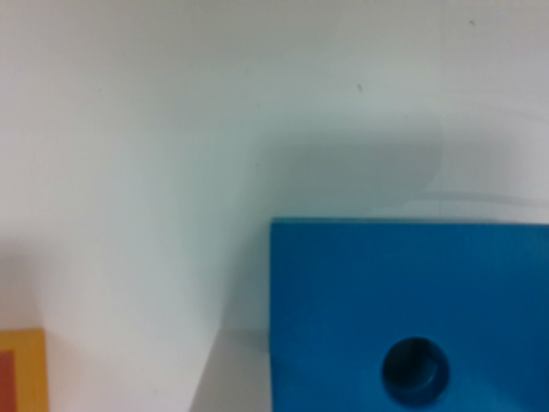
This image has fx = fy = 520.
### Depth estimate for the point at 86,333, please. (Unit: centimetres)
14.6 cm

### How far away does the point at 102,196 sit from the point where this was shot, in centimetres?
14.4 cm

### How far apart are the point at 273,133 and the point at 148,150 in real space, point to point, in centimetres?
3.5 cm

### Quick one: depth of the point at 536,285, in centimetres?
12.2 cm

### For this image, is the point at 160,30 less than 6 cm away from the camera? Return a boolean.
false

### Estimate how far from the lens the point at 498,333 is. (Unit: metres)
0.122 m

